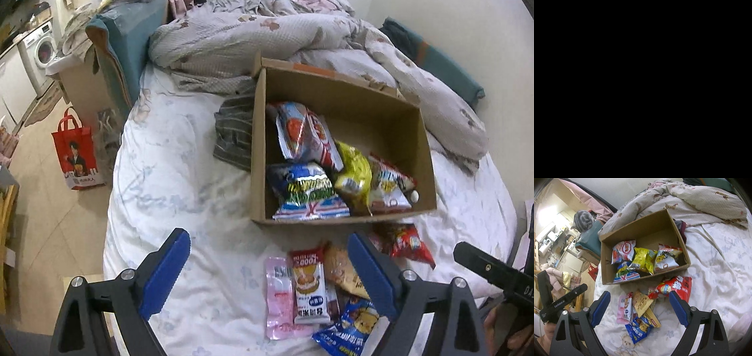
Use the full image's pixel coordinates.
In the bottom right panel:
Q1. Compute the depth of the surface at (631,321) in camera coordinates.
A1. About 23.4 cm.

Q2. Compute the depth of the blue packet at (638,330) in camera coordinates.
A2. About 19.6 cm.

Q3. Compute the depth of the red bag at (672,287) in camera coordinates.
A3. About 17.2 cm.

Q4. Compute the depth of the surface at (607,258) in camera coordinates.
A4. About 32.0 cm.

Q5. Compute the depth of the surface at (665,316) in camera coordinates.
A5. About 20.1 cm.

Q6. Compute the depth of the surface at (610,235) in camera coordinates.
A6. About 29.2 cm.

